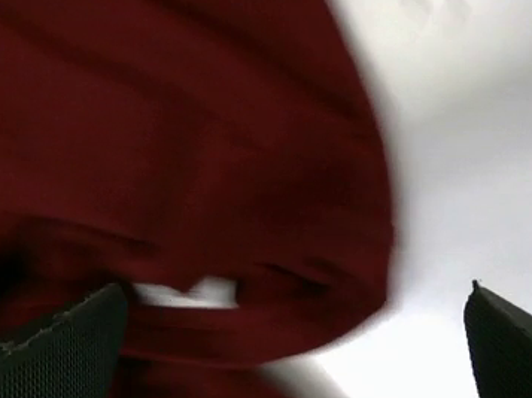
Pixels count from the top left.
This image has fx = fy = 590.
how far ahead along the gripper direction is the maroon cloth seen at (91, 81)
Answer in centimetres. 12.3
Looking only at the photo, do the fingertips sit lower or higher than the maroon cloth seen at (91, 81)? lower
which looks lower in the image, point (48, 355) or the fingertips point (48, 355)
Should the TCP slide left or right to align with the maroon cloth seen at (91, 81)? left
